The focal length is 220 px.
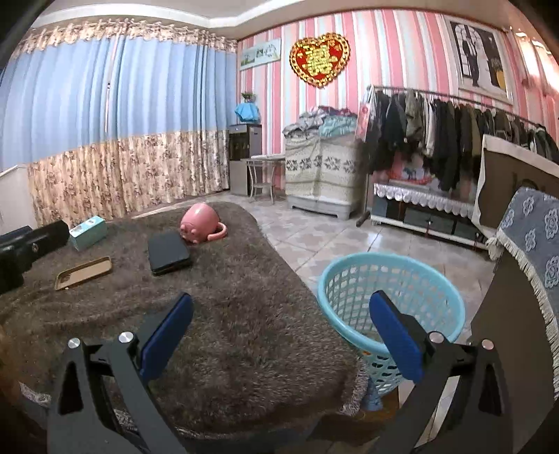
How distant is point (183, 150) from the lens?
2464 mm

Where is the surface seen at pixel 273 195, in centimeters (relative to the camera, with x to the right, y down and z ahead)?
(-9.1, -44.0, 274.7)

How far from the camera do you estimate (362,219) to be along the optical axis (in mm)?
1976

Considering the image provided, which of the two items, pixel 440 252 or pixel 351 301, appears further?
pixel 440 252

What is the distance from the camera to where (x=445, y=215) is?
1.497 metres

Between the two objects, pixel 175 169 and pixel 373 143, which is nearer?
pixel 373 143

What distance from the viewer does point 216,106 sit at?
2613 mm

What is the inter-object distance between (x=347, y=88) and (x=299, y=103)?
0.654 meters

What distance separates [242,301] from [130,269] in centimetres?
23.9

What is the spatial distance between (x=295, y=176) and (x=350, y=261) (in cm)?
191.0

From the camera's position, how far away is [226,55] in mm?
2433

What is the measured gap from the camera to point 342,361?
19.4cm

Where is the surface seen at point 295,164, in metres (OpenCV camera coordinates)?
(0.154, -0.671, 2.153)

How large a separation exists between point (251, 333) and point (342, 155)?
1899 mm

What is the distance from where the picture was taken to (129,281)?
0.296m

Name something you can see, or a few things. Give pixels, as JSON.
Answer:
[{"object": "light blue plastic mesh basket", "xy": [426, 300]}]

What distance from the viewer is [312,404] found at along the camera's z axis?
157 mm
